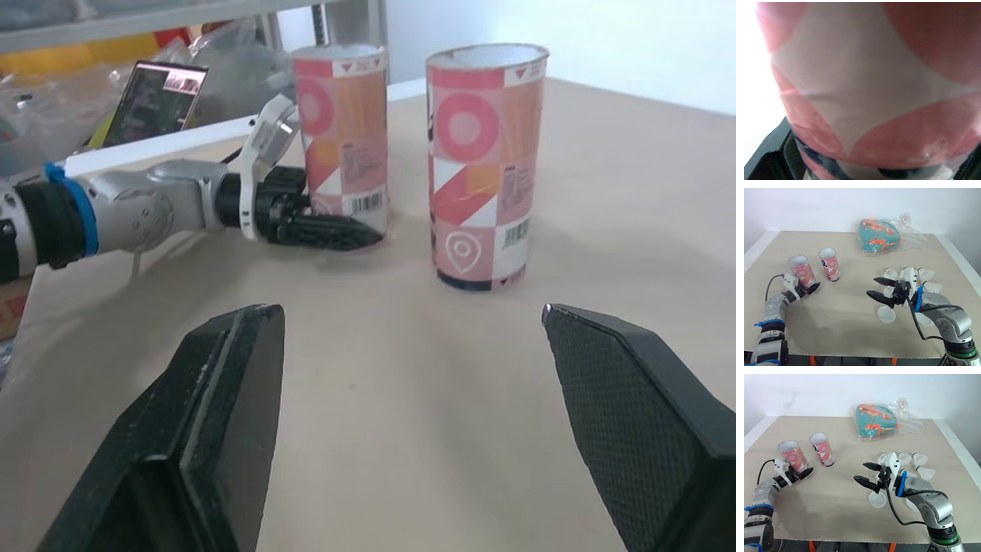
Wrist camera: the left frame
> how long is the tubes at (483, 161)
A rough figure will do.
approximately 6 inches
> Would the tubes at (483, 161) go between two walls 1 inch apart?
no
